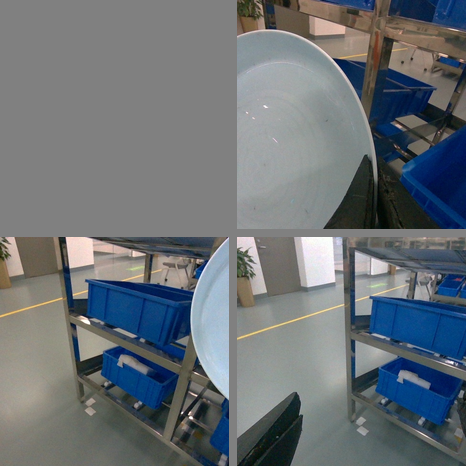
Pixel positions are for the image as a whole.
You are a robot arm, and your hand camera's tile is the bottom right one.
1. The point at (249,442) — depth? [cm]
The range from the camera to the point at (249,442) is 6.9 cm.
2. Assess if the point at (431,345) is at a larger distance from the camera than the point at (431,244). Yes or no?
yes
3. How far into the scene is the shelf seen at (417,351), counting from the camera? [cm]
In this image, the depth of the shelf seen at (417,351) is roughly 76.9 cm.
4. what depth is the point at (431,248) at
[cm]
The estimated depth of the point at (431,248) from the camera is 58.8 cm.
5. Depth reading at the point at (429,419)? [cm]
In this image, the depth of the point at (429,419) is roughly 97.0 cm.
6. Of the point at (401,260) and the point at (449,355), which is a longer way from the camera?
Seen from the camera, of the point at (401,260) and the point at (449,355) the further one is the point at (401,260).
